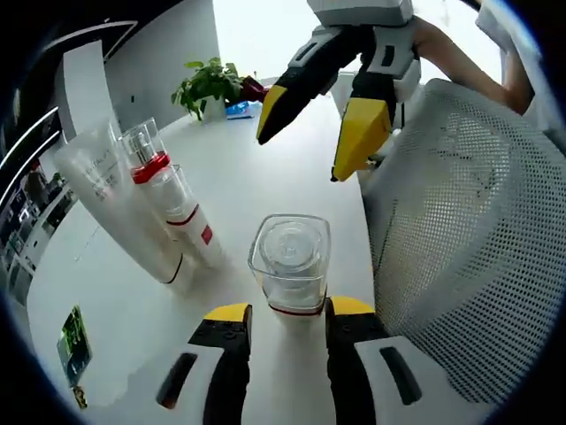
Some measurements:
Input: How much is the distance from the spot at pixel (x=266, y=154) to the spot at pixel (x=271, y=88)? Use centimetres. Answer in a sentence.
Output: The estimated distance from the spot at pixel (x=271, y=88) to the spot at pixel (x=266, y=154) is 26.9 cm.
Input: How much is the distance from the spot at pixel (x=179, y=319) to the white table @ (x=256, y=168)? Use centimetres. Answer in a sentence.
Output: The estimated distance from the white table @ (x=256, y=168) to the spot at pixel (x=179, y=319) is 28.6 cm.
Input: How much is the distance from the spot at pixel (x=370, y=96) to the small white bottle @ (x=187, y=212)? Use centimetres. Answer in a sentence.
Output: The estimated distance from the small white bottle @ (x=187, y=212) to the spot at pixel (x=370, y=96) is 15.2 cm.
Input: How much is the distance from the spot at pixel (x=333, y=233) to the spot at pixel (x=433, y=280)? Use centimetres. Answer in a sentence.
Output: The estimated distance from the spot at pixel (x=433, y=280) to the spot at pixel (x=333, y=233) is 12.8 cm.
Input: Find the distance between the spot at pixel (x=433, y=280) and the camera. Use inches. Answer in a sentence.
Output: The z-distance from the camera to the spot at pixel (x=433, y=280) is 4.4 in.
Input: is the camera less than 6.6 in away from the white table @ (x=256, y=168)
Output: no
